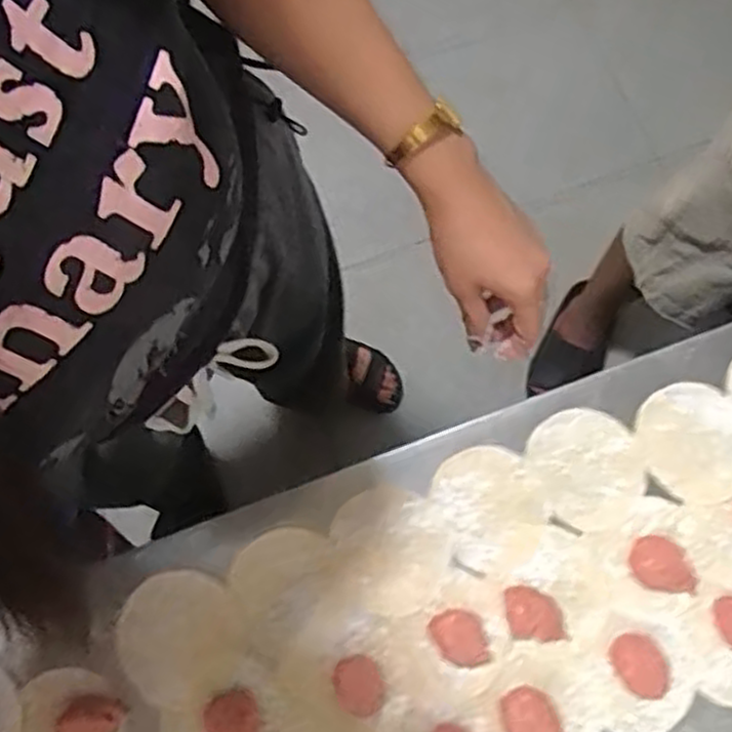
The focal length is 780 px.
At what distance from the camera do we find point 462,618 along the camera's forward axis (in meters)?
0.513

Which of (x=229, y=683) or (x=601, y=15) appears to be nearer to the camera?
(x=229, y=683)

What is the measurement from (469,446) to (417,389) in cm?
87.9

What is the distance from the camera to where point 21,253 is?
0.213m

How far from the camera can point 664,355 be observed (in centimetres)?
56.1

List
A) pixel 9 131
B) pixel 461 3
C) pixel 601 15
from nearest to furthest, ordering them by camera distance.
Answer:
pixel 9 131
pixel 601 15
pixel 461 3

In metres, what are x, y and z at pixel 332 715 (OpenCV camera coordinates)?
(-0.022, 0.226, 0.503)

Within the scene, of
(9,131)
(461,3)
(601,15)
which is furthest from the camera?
(461,3)

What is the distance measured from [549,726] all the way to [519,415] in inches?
8.07

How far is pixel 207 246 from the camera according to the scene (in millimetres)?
256

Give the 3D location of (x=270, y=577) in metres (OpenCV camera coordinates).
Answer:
(-0.065, 0.143, 0.526)

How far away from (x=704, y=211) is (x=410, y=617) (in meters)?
0.634

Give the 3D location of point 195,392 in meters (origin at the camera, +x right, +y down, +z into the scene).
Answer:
(-0.106, 0.016, 0.483)

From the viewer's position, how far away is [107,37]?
0.204m

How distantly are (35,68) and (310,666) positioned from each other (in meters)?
0.420

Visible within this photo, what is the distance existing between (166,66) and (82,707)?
42.6cm

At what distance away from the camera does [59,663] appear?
50.7 cm

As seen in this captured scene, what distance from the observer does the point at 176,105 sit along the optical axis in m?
0.224

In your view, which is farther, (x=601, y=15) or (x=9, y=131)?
(x=601, y=15)

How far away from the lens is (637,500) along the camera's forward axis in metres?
0.543

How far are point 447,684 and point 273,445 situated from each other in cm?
94.7

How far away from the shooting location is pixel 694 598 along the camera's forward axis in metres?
0.523
